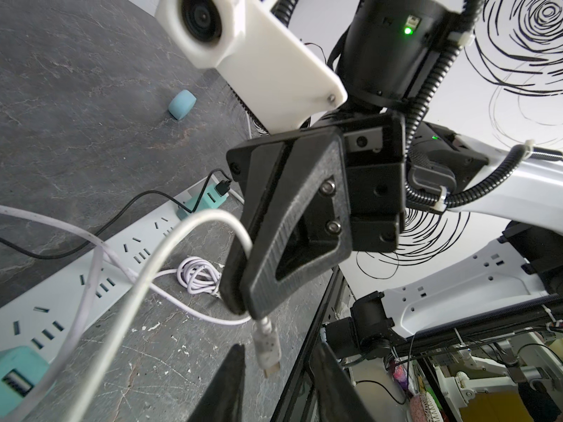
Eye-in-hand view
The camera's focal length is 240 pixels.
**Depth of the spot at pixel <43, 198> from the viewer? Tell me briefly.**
8.1 inches or so.

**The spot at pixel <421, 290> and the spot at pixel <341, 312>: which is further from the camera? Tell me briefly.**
My answer is the spot at pixel <341, 312>.

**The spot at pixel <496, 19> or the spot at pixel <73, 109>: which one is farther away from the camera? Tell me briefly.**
Probably the spot at pixel <496, 19>.

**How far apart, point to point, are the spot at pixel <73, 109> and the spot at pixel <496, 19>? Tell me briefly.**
Somewhere around 32.7 inches.

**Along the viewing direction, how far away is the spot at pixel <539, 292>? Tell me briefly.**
It's 11.6 inches away.

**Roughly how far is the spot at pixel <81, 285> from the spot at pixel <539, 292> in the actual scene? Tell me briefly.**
Straight line: 19.1 inches.

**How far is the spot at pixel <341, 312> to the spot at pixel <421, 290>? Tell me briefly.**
Roughly 10.3 inches in a straight line.

